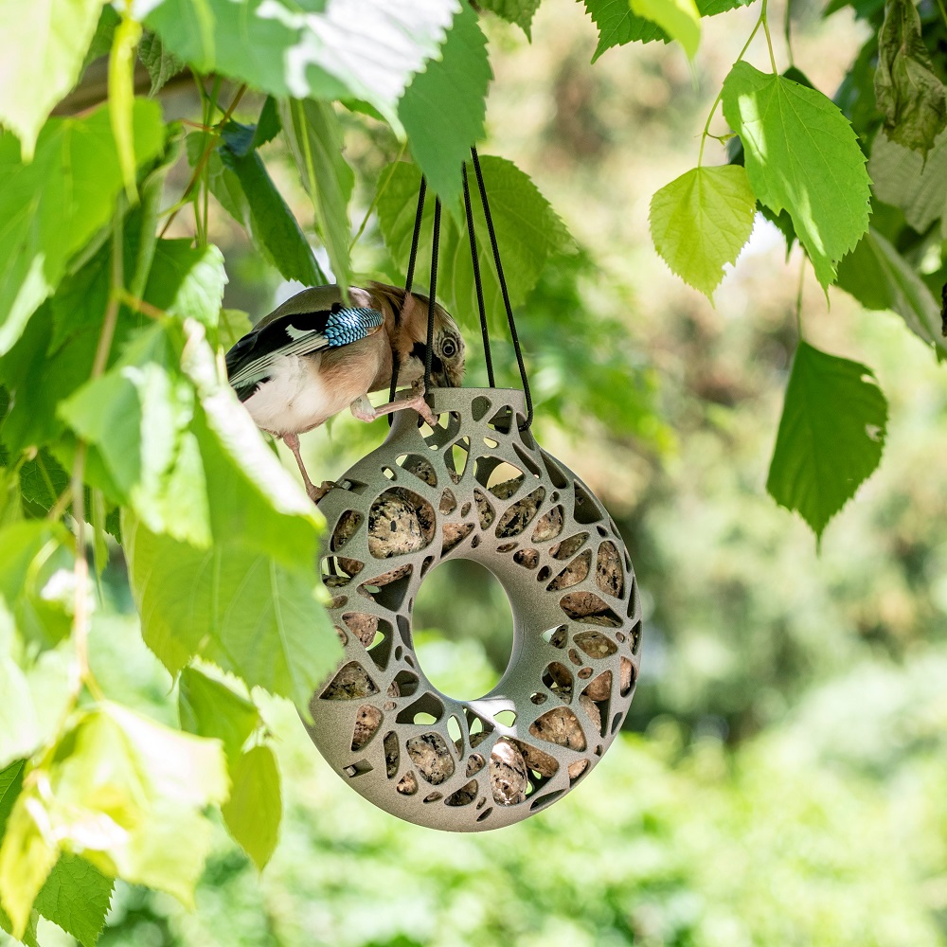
Of the seed ball near (508, 774) and the green leaf near (800, 161), the more distant from the viewpoint is the seed ball.
The true width of the ring-shaped bird feeder near (535, 572) is twenty-five centimetres.
The estimated width of the green leaf near (800, 161) is eight centimetres.
Based on the photo, the length of the ring-shaped bird feeder near (535, 572) is estimated at fifty-four centimetres.
